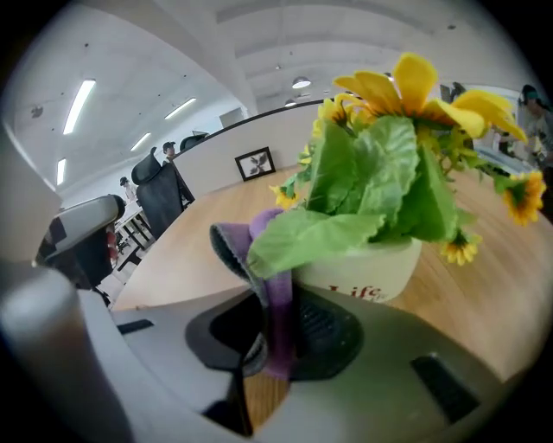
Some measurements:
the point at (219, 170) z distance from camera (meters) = 0.56
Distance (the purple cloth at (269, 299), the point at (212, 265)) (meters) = 0.16
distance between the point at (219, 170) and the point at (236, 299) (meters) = 0.61
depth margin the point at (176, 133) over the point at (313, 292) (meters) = 3.49
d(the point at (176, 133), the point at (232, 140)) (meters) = 5.43
